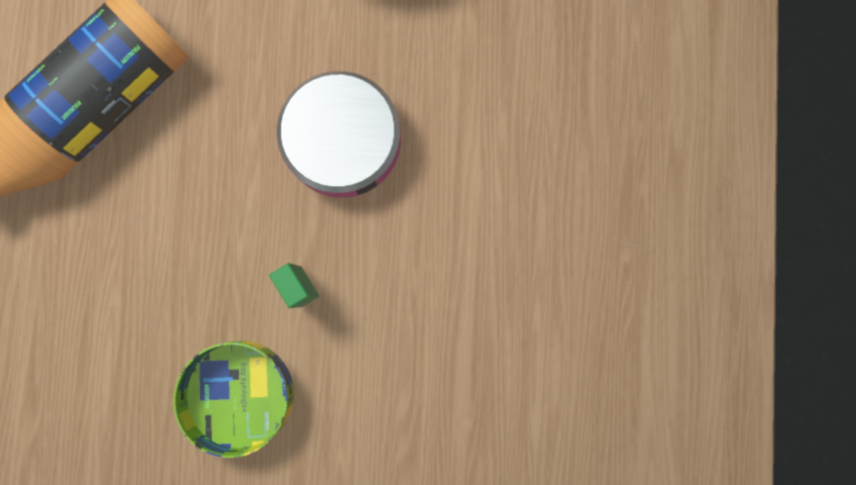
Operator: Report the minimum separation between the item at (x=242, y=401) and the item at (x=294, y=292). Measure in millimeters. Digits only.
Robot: 37
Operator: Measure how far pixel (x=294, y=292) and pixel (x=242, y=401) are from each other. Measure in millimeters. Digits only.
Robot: 103
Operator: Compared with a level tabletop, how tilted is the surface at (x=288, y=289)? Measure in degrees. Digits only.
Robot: 0
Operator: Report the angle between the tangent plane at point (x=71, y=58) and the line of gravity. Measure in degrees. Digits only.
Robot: 78
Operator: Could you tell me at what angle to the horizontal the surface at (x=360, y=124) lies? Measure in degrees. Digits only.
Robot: 0
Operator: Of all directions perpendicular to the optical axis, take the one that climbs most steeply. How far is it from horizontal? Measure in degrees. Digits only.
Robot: 4
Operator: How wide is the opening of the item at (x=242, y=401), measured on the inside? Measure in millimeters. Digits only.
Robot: 74
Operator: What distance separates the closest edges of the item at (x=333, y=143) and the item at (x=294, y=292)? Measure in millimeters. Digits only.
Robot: 53
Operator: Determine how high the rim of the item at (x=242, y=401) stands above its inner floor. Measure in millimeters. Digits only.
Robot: 26
